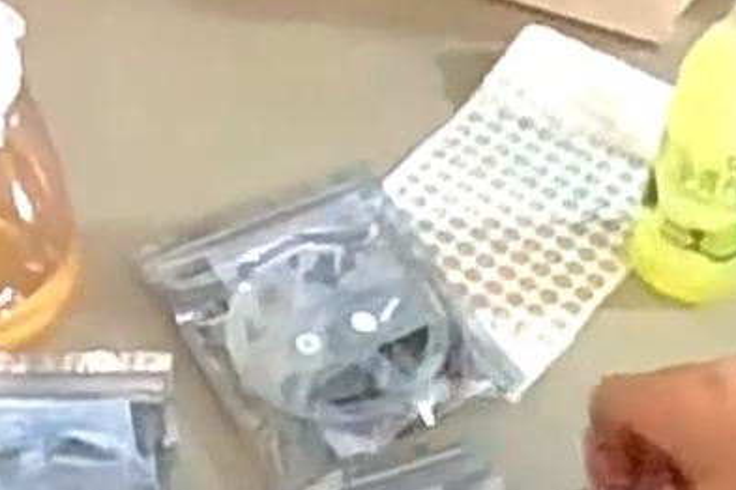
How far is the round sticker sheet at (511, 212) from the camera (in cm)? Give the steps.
Edge pixels: (670, 84), (456, 317)
Actual size ≈ 16.0 cm
Size in the image = √((670 - 456)² + (317 - 84)²) = 316 px
Focal length ≈ 1440 px
Distance = focal length × actual size / size in the image = 1440 × 16.0 / 316 = 72.9 cm
